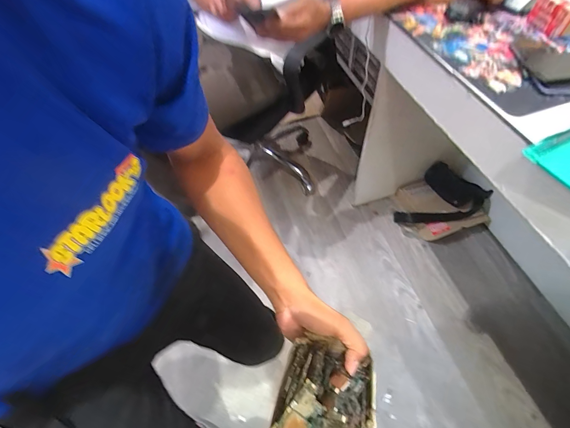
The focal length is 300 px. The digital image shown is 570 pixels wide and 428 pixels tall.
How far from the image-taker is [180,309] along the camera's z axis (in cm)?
55.9

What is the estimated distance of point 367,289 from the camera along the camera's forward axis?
3.861 feet

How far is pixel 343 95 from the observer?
1.480 metres

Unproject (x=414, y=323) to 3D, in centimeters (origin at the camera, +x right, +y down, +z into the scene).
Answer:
(47.7, 40.1, 108.4)

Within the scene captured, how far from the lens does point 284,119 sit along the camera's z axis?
1.725 metres

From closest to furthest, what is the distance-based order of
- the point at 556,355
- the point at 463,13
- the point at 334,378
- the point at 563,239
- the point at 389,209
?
the point at 334,378
the point at 563,239
the point at 463,13
the point at 556,355
the point at 389,209

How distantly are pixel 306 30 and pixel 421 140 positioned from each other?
24.56 inches

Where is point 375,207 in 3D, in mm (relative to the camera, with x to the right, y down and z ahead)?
(435, -34, 1420)

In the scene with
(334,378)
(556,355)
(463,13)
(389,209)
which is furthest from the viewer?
(389,209)

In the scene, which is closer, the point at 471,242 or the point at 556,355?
the point at 556,355

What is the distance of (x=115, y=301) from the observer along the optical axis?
339 mm

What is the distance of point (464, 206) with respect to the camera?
1.236m

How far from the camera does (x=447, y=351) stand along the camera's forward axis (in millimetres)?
1023

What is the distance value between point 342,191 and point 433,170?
42.0 cm

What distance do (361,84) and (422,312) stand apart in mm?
917

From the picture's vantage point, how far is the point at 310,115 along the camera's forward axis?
1.792m

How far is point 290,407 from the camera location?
0.333 metres

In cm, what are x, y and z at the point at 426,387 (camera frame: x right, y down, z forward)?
(46.9, 57.1, 97.3)

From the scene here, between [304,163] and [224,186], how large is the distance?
1.157 m

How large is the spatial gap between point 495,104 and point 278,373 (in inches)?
37.66

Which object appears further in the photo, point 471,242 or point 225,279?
point 471,242

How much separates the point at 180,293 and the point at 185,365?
0.625 metres

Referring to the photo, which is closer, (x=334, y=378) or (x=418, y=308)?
(x=334, y=378)
